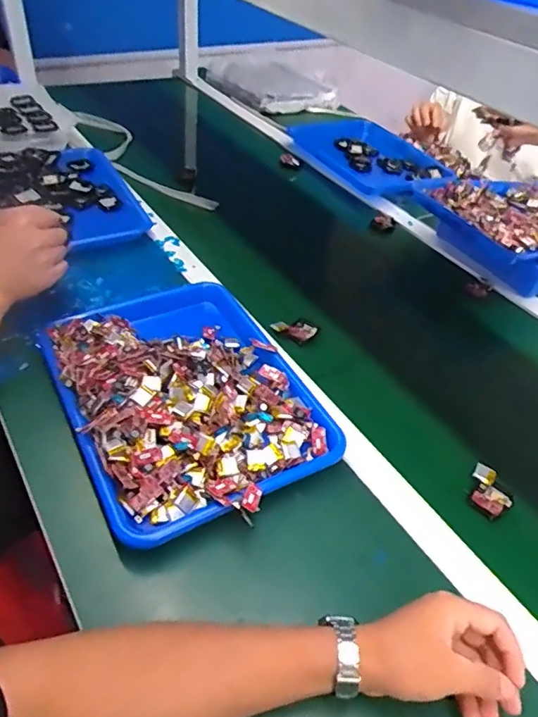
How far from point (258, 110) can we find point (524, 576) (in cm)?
115.9

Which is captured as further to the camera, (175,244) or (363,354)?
(175,244)

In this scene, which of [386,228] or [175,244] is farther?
[386,228]

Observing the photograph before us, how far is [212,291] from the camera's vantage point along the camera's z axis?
28.32 inches

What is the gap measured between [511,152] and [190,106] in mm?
882

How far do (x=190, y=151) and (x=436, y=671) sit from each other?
145.2 cm

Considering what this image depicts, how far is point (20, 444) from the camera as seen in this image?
28.00 inches

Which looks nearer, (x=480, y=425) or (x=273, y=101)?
(x=480, y=425)

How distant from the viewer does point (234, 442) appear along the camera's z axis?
0.543 m

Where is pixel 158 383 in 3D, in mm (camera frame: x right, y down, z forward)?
(-115, 26, 552)

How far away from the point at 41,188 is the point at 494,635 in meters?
0.873

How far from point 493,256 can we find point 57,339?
61.0cm

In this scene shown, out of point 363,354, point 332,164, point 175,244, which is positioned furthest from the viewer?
point 332,164

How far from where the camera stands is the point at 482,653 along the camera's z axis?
40.4 cm

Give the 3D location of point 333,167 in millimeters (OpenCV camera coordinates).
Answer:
(131, -389, 1077)

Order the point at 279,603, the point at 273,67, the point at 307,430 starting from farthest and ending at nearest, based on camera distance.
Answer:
the point at 273,67
the point at 307,430
the point at 279,603

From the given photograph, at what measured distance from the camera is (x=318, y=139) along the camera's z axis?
46.43 inches

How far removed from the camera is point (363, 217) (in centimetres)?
100.7

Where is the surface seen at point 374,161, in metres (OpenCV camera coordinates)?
(0.216, -0.401, 1.075)

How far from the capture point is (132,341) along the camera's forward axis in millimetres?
623

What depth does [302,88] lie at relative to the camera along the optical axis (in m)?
1.524

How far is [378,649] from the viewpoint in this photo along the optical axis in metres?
0.381

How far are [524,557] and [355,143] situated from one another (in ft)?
2.899
